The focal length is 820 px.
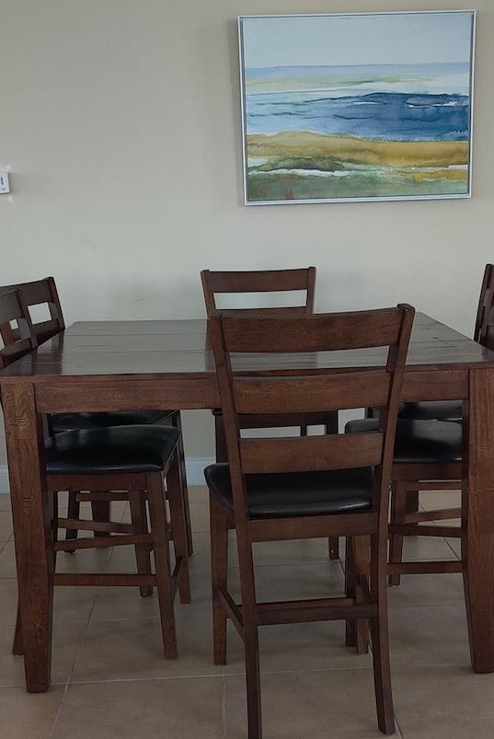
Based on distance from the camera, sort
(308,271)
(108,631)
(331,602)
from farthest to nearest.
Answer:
(308,271) > (108,631) > (331,602)

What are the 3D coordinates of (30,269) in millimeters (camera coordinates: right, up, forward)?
(-913, 424, 3465)

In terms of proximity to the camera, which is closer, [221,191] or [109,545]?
[109,545]

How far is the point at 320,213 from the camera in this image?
3.41 metres

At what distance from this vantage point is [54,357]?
227cm

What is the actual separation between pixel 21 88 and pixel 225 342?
2177mm

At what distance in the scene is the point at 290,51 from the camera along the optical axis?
325cm

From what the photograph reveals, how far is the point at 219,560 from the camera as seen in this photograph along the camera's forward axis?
2.14m

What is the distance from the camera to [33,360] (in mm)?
2228

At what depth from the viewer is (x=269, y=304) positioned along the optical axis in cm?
347

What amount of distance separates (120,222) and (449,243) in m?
1.39

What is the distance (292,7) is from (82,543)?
2.29 m

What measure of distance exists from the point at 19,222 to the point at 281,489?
2.02 meters

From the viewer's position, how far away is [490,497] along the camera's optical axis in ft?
6.76

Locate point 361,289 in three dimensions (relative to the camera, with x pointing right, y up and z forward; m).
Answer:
(0.49, 0.34, 3.49)

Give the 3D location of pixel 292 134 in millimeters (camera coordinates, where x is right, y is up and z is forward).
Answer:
(183, 952, 3300)

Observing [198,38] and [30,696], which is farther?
[198,38]

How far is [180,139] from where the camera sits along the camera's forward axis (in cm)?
336

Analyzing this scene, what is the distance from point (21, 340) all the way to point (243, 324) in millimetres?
1043

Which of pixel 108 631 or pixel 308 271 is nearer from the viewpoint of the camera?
pixel 108 631

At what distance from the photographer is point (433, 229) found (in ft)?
11.3

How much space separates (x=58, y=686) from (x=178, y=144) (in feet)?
7.06

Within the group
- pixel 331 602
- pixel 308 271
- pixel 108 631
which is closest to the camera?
pixel 331 602
